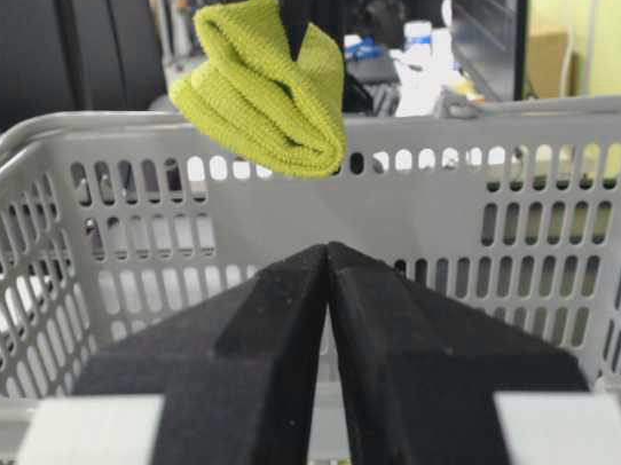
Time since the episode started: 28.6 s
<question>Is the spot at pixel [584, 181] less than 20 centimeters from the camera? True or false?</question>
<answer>false</answer>
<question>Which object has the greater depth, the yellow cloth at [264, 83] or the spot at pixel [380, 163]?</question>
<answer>the spot at pixel [380, 163]</answer>
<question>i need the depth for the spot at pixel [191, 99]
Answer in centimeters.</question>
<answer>31.2 centimeters</answer>
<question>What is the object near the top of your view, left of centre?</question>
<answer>It is a yellow cloth with a ribbed, towel-like texture.</answer>
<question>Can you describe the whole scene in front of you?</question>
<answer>A grey plastic basket with rows of slots in its sides fills most of the view, and a folded yellow cloth is up by its far rim. Dark gripper fingers reach in from the bottom of the picture. The background is a blurry, cluttered room with dark and light objects.</answer>
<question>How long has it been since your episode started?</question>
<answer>28.6 seconds</answer>
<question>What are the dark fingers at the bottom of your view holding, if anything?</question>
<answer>Nothing that can be seen.</answer>
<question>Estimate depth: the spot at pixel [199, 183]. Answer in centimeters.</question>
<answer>47.6 centimeters</answer>
